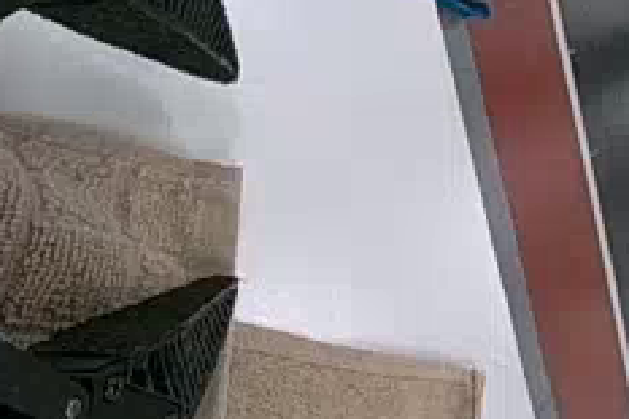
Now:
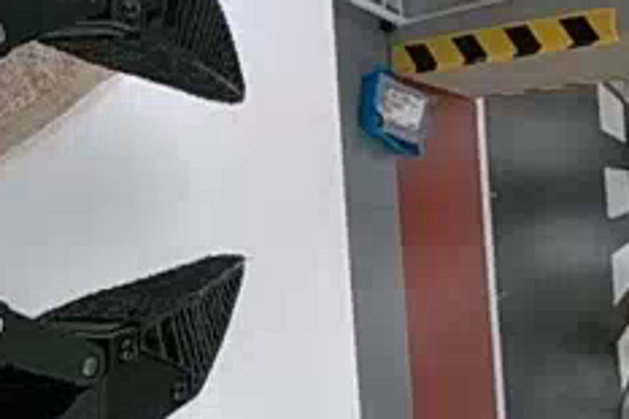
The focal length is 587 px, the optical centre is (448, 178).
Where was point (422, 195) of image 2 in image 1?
[499, 59]
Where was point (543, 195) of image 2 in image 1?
[625, 46]
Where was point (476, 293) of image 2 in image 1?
[568, 153]
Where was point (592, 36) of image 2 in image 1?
out of view
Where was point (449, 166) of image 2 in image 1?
[522, 25]
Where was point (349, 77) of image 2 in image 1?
out of view
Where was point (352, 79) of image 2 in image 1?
out of view
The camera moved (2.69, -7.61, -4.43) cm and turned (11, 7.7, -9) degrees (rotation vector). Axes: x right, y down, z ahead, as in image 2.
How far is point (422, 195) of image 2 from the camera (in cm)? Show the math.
Match in image 1: (499, 59)
Lens distortion: small
With the camera's turn undone = (499, 59) rotated by (-11, -7.7, 9) degrees = (429, 176)
Parallax in y = 176 − 195 = -19 px
Pixels from centre = 176 − 178 = -2 px
Depth = (focal length × move down − pixels from centre × move ahead) / parallax = (587 × (-7.61) − (-2) × (-4.43)) / (-19) = (-4467.07 − 8.86) / (-19) = -4475.93 / (-19) = 235.6 cm
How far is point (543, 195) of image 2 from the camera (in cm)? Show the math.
Match in image 1: (625, 46)
Lens distortion: small
With the camera's turn undone = (625, 46) rotated by (-11, -7.7, 9) degrees = (548, 184)
Parallax in y = 184 − 195 = -11 px
Pixels from centre = 184 − 178 = 6 px
Depth = (focal length × move down − pixels from centre × move ahead) / parallax = (587 × (-7.61) − 6 × (-4.43)) / (-11) = (-4467.07 − (-26.58)) / (-11) = -4440.49 / (-11) = 403.7 cm
